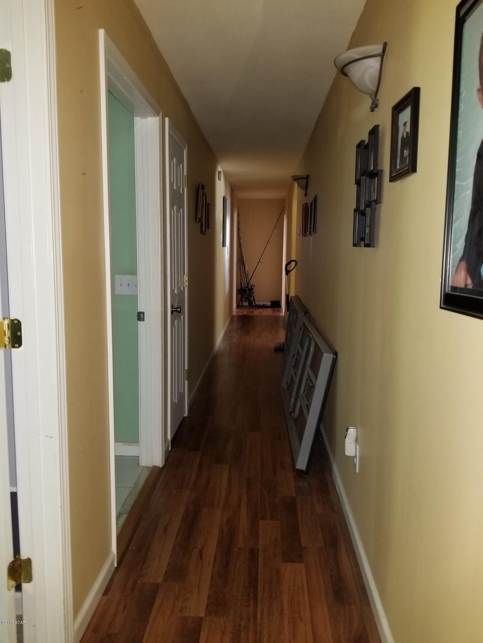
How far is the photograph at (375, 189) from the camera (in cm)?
189.5
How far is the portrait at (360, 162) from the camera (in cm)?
221.9
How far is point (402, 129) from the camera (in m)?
1.502
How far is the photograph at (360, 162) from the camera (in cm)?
221.9
